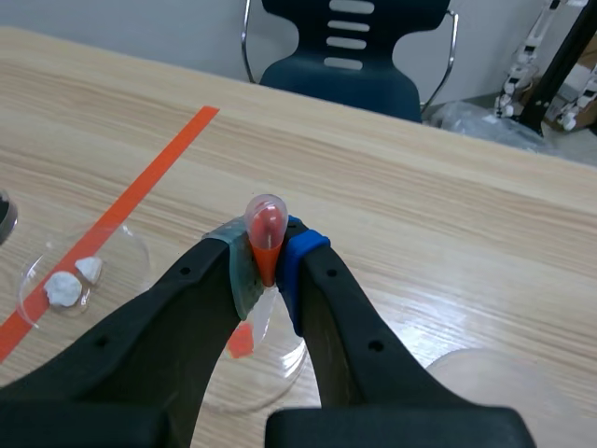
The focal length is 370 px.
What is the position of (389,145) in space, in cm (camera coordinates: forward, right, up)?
(38.3, 8.9, 8.1)

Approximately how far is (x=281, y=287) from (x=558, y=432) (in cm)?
22.9

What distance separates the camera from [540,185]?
1.174 feet

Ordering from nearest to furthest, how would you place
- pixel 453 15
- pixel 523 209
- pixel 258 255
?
pixel 258 255 < pixel 523 209 < pixel 453 15

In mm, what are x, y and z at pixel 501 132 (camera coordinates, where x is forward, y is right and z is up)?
(1371, 747, 342)

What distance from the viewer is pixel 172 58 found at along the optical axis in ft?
3.333

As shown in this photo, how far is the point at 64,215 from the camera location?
0.308m

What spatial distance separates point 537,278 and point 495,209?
7.3 centimetres

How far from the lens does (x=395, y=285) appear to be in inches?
11.11

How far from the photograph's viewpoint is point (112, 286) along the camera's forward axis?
0.270m

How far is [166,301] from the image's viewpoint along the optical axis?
0.247 feet

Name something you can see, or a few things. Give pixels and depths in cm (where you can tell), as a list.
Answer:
- clear dish (280, 365)
- dropper (263, 233): 10.1 cm

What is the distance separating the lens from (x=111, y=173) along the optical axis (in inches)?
13.38

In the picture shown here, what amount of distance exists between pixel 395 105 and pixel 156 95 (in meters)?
0.676

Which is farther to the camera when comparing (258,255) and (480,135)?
(480,135)

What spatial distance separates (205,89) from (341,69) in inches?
25.97

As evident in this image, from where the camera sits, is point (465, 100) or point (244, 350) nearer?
point (244, 350)

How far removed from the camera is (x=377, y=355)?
0.063 m
